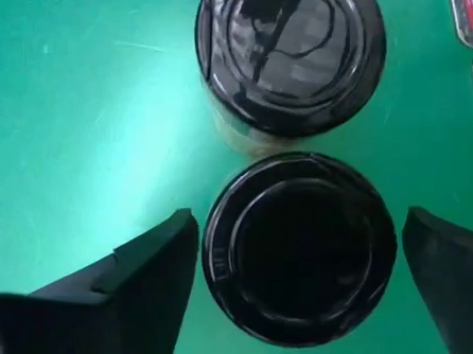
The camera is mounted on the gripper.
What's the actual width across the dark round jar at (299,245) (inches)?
1.7 in

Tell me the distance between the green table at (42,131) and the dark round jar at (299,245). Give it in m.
0.154 m

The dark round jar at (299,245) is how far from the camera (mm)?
75 mm

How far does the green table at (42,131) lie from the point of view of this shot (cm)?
16.8 cm

